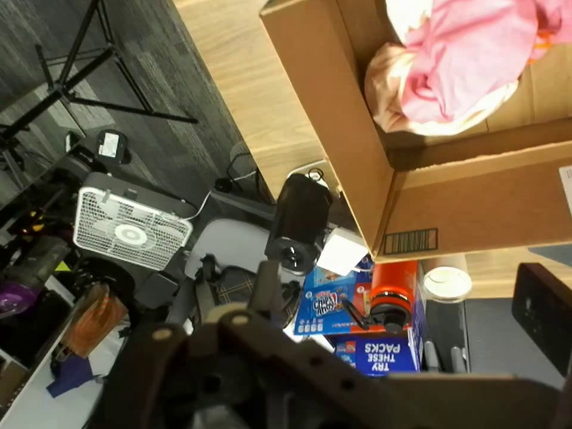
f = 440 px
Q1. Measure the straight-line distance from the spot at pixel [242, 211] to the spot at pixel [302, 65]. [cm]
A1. Estimated: 157 cm.

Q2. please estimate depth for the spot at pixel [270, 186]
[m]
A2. Depth: 0.93 m.

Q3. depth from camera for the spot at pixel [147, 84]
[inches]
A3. Approximately 70 in.

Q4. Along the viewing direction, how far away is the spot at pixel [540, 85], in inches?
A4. Roughly 25 in from the viewpoint.

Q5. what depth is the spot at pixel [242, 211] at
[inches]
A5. 80 in, roughly.

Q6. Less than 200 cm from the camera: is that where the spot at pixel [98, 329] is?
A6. no

